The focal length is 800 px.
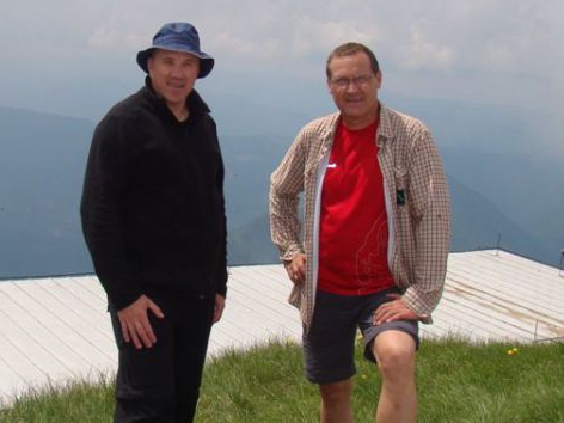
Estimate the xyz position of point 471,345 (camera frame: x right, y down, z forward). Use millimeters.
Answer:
(2097, 1492, 9242)

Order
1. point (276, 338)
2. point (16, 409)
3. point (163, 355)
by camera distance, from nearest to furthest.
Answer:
point (163, 355) < point (16, 409) < point (276, 338)

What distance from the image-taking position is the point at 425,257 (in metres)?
3.75

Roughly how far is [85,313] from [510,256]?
9621 mm

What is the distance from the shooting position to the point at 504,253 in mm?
17831

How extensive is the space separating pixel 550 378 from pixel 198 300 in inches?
174

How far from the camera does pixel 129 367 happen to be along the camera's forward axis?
336cm

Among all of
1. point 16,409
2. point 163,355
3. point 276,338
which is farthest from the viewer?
point 276,338

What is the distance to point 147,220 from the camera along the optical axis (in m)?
3.29

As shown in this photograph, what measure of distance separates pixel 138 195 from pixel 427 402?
3.74 metres

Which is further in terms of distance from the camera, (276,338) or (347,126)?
(276,338)

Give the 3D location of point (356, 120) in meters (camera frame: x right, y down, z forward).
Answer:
(0.36, -0.44, 3.87)

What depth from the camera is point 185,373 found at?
3546mm

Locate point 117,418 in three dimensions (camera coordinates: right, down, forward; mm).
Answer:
(-718, 900, 3483)

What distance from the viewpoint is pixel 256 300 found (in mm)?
13685

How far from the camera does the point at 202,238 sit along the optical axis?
135 inches

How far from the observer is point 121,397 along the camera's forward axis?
11.3 feet

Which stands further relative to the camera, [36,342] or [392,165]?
[36,342]

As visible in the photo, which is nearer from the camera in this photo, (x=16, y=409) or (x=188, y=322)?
(x=188, y=322)

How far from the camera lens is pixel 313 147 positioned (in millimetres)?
3957

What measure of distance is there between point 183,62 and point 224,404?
4.07m

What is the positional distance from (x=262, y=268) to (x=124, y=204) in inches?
506

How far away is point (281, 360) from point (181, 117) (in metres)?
4.95
